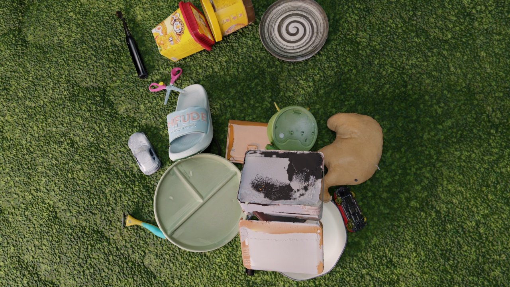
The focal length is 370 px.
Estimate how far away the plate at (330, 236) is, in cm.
86.0
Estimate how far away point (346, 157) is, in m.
0.80
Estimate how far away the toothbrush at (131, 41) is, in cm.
100.4
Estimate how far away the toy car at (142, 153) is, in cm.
94.9
